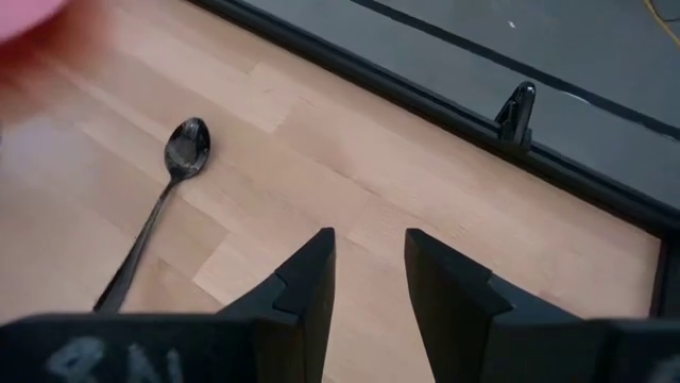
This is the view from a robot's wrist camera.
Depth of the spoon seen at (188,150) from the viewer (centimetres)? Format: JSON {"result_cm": 29.5}
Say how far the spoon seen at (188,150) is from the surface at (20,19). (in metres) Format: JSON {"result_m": 0.269}
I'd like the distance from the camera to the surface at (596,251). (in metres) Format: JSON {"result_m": 0.292}
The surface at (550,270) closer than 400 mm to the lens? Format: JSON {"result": true}
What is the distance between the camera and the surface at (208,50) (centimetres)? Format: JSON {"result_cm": 36.7}
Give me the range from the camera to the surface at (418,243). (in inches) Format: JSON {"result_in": 3.9}
